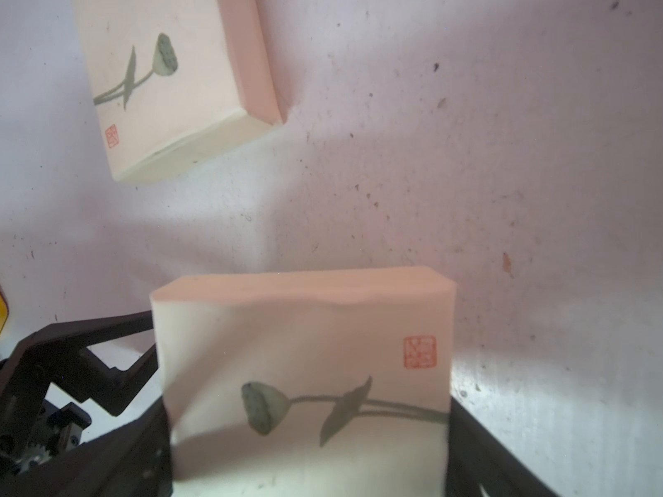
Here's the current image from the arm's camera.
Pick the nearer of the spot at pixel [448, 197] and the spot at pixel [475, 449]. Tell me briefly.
The spot at pixel [475, 449], it seems.
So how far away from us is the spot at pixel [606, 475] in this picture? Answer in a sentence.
It's about 11.8 cm away.
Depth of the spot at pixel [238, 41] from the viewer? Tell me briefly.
11.3 cm from the camera.
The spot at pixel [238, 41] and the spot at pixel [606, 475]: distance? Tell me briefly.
Looks like 21.8 cm.
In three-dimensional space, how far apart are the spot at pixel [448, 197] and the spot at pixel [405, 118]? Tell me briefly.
Straight line: 3.6 cm.
